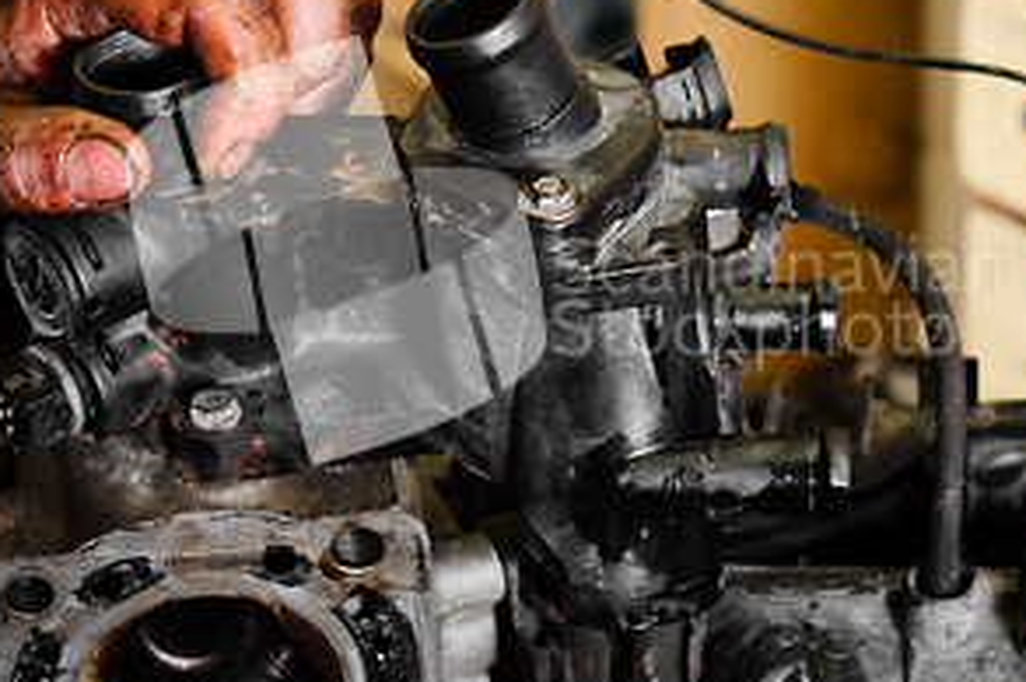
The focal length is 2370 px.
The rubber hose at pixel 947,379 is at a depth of 50 centimetres.
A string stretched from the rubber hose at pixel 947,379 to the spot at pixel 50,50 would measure 22 centimetres.
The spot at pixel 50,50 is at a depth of 56 centimetres.
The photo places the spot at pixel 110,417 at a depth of 48 centimetres.
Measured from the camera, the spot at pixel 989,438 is 56 centimetres away.
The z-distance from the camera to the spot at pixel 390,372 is 50 centimetres.
